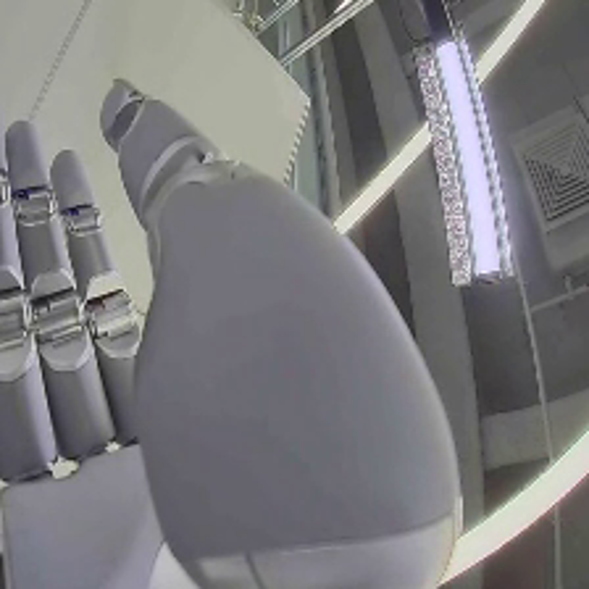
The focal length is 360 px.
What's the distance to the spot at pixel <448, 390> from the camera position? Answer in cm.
Estimated at 262.0 cm.

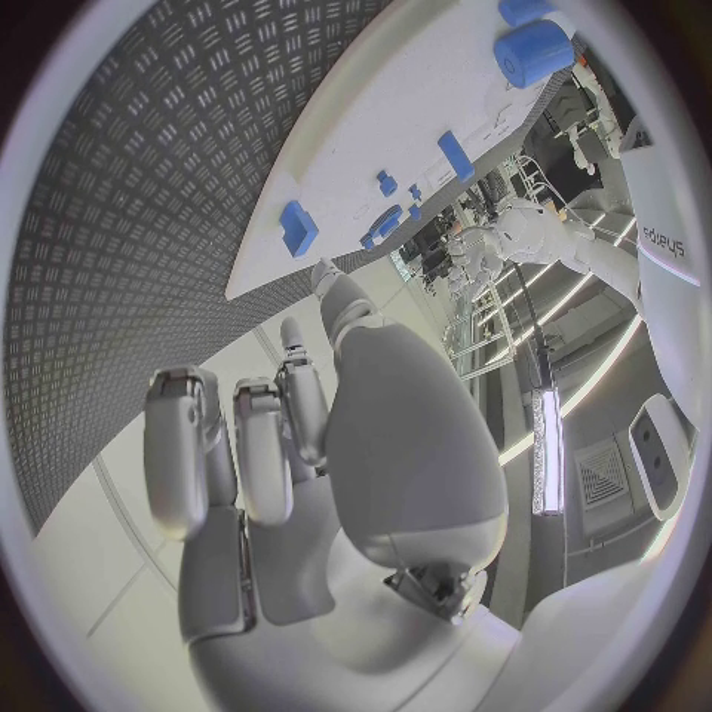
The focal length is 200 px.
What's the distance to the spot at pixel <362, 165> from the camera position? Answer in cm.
Estimated at 11.8 cm.

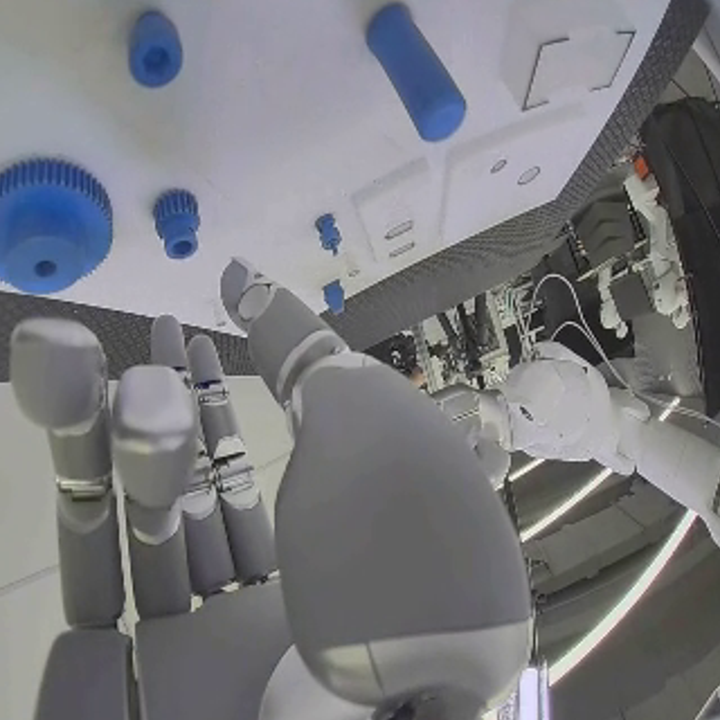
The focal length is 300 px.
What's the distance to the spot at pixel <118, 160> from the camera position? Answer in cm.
Estimated at 8.4 cm.

